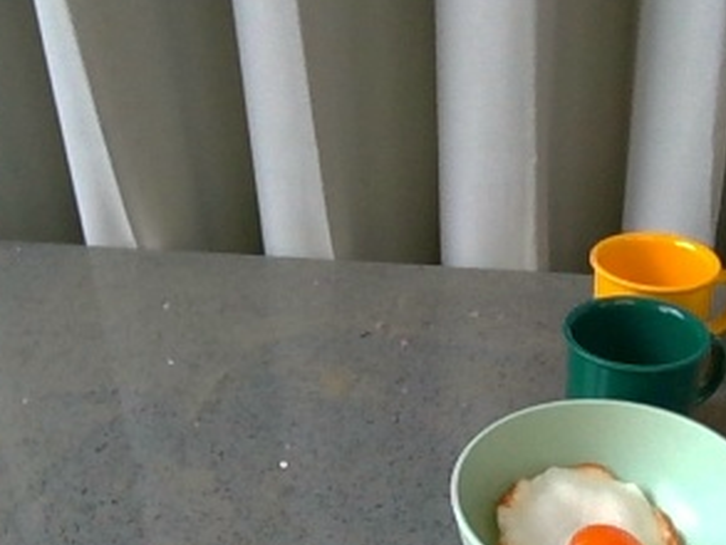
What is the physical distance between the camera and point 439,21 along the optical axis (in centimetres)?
64.1

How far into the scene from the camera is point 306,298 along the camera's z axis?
26.35 inches

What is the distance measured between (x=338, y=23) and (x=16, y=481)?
337 mm

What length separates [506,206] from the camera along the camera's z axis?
673 mm

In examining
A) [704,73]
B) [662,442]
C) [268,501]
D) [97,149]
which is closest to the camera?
[662,442]

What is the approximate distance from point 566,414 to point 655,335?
91mm

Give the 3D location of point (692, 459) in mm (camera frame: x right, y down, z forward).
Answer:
(146, 82, 421)

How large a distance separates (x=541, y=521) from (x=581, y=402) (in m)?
0.064

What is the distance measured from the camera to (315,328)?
63.3 centimetres

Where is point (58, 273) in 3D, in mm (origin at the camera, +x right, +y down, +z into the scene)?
(-210, 3, 722)

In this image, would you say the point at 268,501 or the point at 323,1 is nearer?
the point at 268,501

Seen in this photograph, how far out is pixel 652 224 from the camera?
676 millimetres

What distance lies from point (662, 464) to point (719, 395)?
12.7 cm

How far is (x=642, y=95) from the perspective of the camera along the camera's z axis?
0.637m

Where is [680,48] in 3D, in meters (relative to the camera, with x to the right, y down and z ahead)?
(0.194, -0.136, 0.605)

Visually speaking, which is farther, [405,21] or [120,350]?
[405,21]

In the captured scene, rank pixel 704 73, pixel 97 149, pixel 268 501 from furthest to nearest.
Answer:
1. pixel 97 149
2. pixel 704 73
3. pixel 268 501

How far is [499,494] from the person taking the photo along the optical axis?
419mm

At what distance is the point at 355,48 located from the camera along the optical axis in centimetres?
66.8

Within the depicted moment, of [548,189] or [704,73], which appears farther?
[548,189]

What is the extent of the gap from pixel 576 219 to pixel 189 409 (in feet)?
1.002

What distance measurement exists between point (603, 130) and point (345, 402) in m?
0.270

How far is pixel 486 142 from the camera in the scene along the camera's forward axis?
0.654 meters
